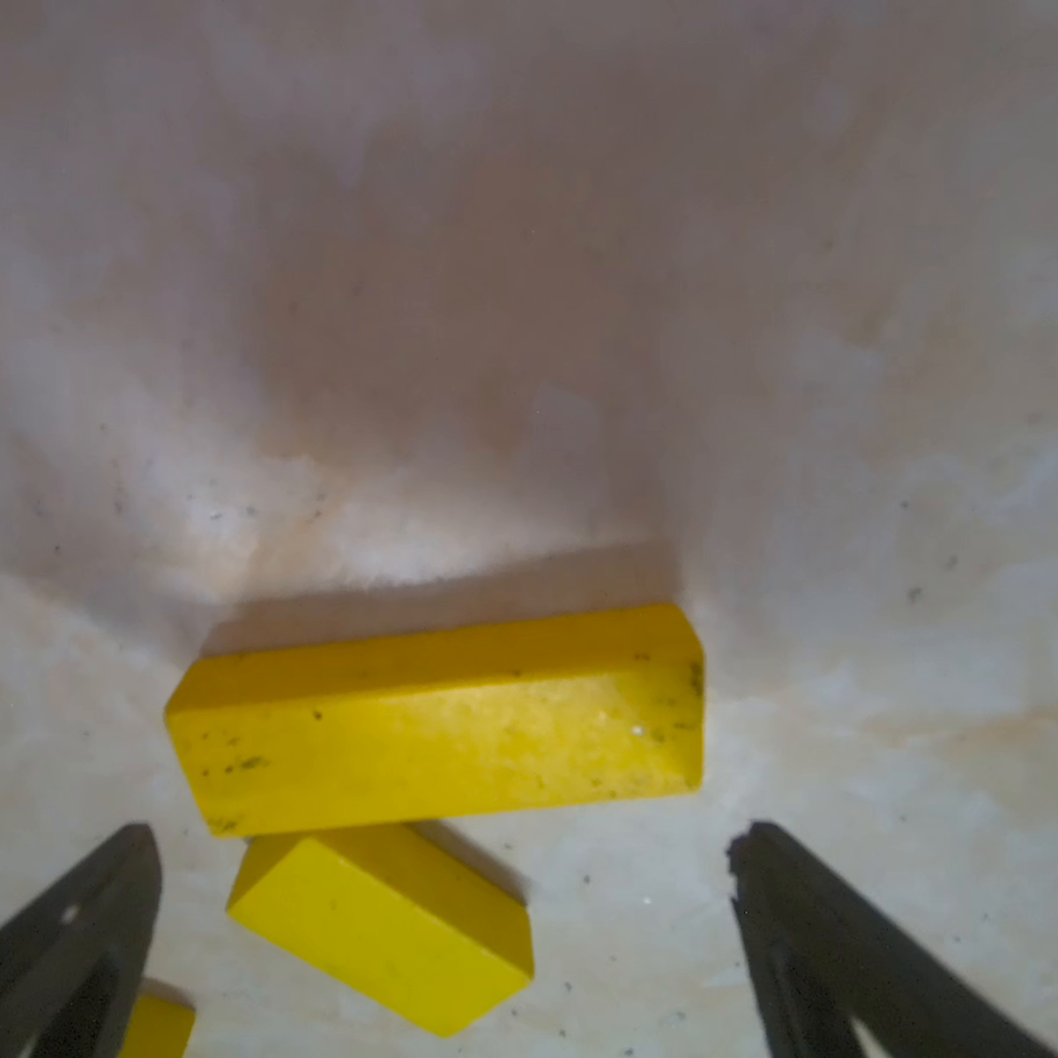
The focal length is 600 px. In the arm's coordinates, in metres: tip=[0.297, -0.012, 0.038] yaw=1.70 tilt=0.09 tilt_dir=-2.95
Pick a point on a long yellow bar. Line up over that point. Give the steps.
Long yellow bar: at (437, 725)
Going straight down, the gripper lands at: (444, 798)
Offset right in the picture ≈ -0.001 m
Offset up in the picture ≈ 0.015 m
Picture right, in the arm's axes = (cos(yaw), sin(yaw)) = (cos(1.70), sin(1.70)) = (-0.129, 0.992)
Picture up, in the arm's axes = (-sin(yaw), cos(yaw)) = (-0.992, -0.129)
Move = offset right × picture right + offset up × picture up = -0.001 × (-0.129, 0.992) + 0.015 × (-0.992, -0.129) = (-0.015, -0.003) m
Goal = tip + move = (0.297, -0.012) + (-0.015, -0.003) = (0.282, -0.015) m
Distance to move = √((-0.015)² + (-0.003)²) = 0.015 m
Lined up before the move (within 0.02 m)? 0.015 < 0.02, so yes
